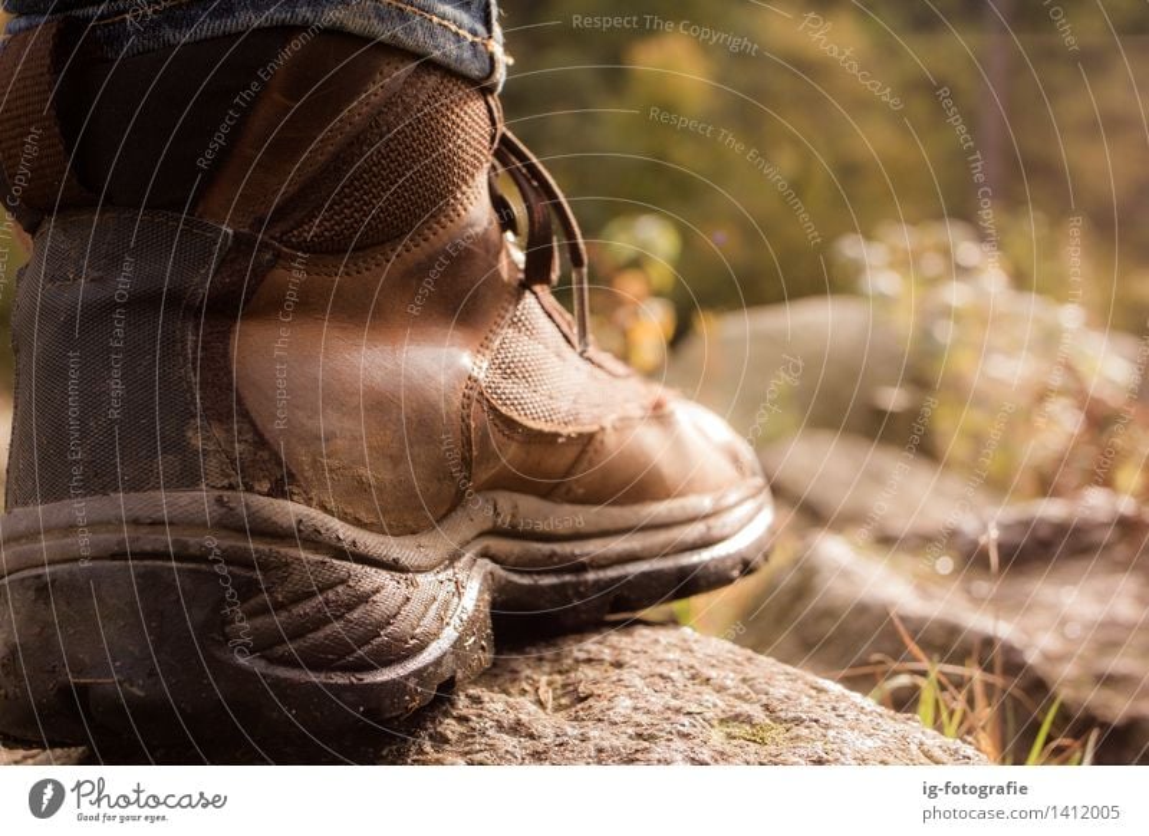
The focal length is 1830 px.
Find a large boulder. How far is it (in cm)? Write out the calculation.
Location: (793, 365)
Edges: (667, 371), (902, 362)
Size in pixels = sqrt((902 - 667)**2 + (371 - 362)**2) = 235 px
Real size ~ 32.0 cm
Depth = focal length * real size / size in pixels = 1830 * 32.0 / 235 = 249.2 cm
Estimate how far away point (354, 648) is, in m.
1.048
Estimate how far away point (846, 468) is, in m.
2.182
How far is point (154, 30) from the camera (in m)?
1.048
